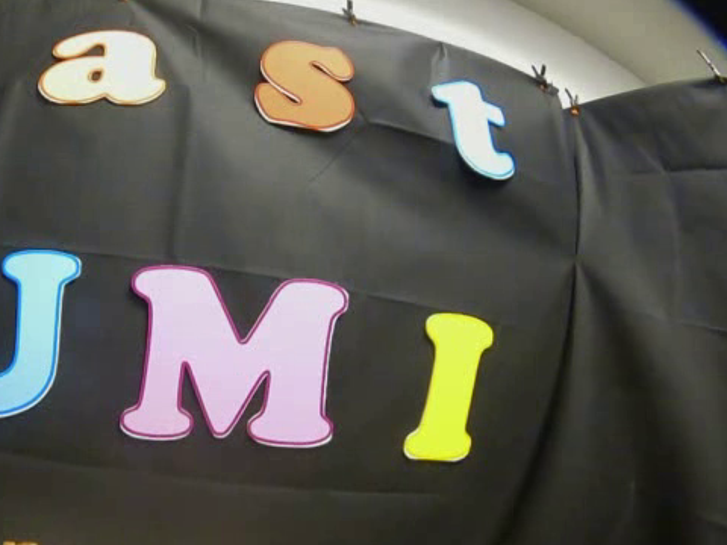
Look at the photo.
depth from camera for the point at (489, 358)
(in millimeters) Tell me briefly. It's 967 mm away.
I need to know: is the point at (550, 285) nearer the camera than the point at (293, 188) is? No
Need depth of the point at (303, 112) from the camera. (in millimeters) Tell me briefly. Depth: 909 mm.
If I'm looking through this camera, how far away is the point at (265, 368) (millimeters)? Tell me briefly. Approximately 779 mm.
